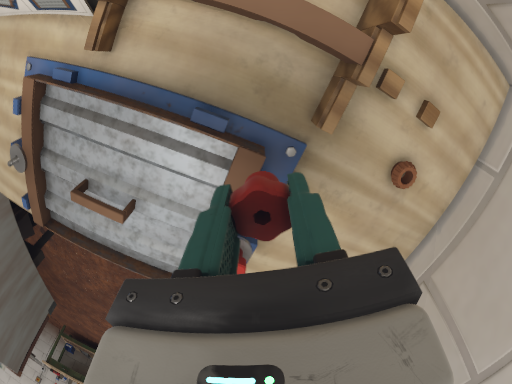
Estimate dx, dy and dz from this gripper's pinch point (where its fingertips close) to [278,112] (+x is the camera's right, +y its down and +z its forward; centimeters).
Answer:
(2.2, -9.5, 10.1)

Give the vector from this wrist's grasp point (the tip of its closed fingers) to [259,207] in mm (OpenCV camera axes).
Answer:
(-2, 5, -25)

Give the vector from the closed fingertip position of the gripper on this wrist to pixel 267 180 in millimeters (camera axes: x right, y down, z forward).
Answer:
(2, -10, -21)

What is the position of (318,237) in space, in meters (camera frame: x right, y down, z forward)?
(0.024, 0.018, 0.087)

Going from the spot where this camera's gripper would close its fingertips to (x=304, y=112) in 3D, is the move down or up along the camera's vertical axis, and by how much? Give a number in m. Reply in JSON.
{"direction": "up", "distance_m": 0.095}

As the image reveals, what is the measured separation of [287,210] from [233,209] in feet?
0.099

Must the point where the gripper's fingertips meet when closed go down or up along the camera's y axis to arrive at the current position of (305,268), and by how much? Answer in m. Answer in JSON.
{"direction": "down", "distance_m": 0.019}

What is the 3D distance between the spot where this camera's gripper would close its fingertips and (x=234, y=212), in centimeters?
2.9

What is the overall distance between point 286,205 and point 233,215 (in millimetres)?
31

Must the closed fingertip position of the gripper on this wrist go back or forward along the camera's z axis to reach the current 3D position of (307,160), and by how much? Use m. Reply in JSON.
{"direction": "forward", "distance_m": 0.129}

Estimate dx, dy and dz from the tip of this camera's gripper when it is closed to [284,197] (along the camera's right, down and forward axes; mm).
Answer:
(11, 0, -28)

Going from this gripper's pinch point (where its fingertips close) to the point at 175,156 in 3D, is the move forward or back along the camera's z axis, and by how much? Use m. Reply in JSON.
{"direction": "forward", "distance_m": 0.105}

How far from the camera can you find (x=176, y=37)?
0.210 metres

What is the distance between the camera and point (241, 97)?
0.808 feet

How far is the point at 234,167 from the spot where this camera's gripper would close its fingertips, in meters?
0.099

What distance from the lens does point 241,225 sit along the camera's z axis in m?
0.135

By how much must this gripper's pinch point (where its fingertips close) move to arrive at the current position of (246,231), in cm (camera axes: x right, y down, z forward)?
(-1.0, 2.0, -1.6)

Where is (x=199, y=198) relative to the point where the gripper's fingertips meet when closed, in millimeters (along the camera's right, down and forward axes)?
(-78, 5, 145)

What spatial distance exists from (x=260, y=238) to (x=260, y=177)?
3.7 centimetres

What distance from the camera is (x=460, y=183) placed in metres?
0.292
